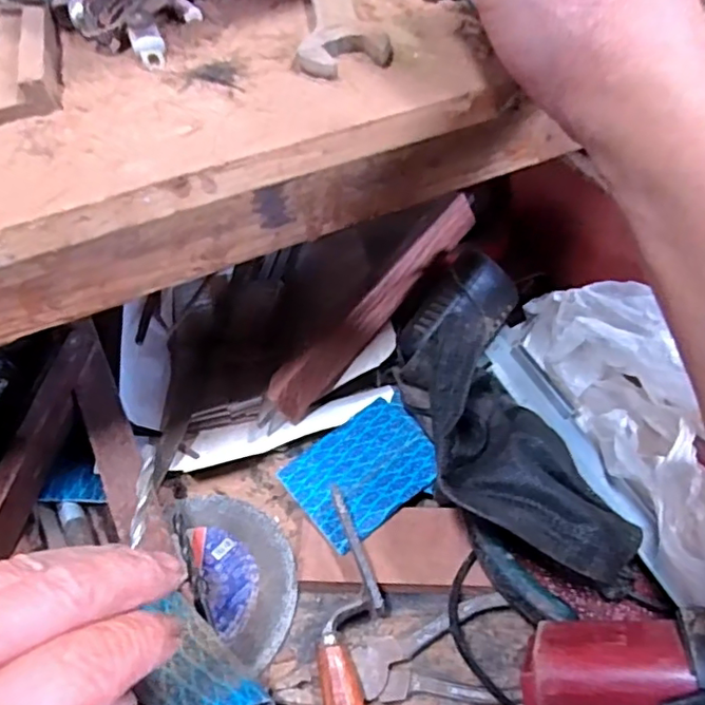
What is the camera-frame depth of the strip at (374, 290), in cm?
36.4
